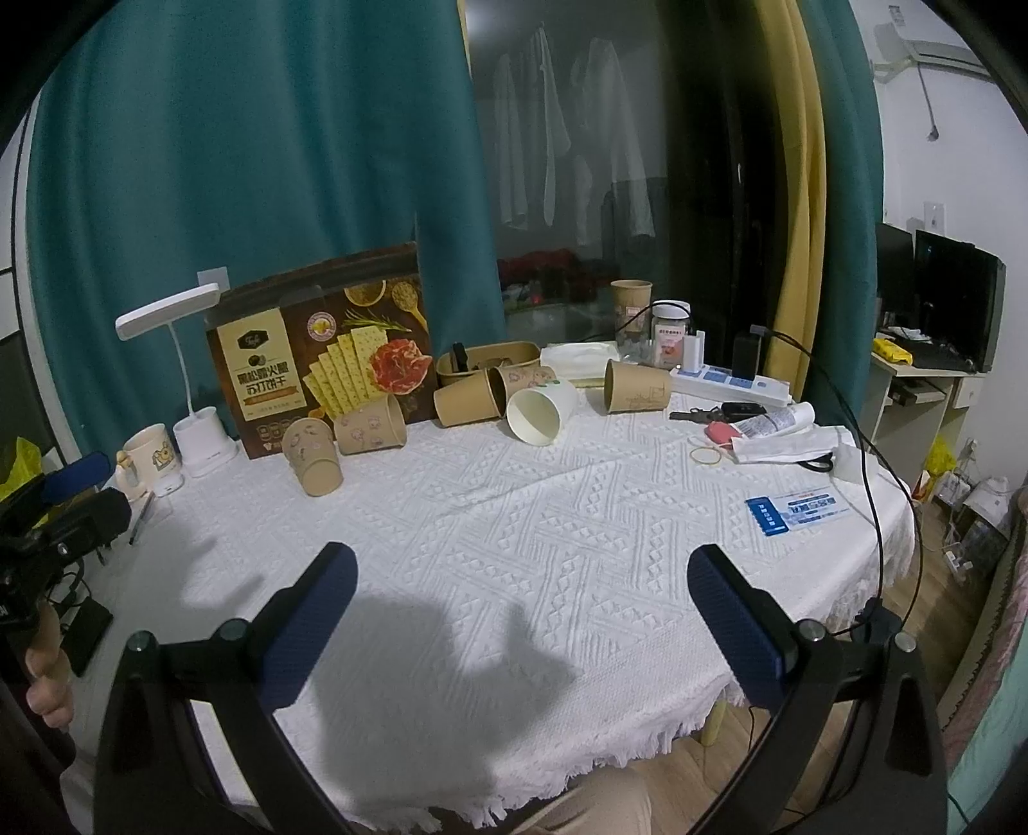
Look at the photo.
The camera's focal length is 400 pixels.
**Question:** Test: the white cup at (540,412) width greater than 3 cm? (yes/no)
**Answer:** yes

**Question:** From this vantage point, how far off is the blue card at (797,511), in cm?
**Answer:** 32.8 cm

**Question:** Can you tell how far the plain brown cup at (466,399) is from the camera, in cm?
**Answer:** 53.4 cm

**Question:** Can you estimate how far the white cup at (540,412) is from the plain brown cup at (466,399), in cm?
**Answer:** 11.0 cm

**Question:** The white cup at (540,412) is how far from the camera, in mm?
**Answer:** 486 mm

